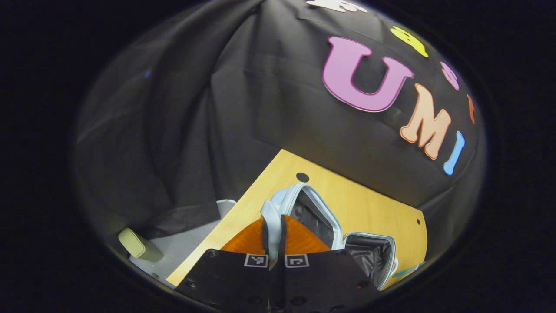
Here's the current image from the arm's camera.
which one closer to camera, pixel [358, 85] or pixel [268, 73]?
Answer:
Pixel [358, 85] is closer.
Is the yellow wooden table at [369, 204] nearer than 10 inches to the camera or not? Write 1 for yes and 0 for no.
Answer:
0
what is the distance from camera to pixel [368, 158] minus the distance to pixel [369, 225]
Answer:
About 6.2 inches further away.
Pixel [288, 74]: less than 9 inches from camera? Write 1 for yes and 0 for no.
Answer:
0
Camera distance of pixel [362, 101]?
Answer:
I'd say 15.1 inches.
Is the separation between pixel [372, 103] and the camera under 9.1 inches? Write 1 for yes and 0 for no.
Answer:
0
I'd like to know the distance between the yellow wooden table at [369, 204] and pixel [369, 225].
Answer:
Looks like 4.6 inches.
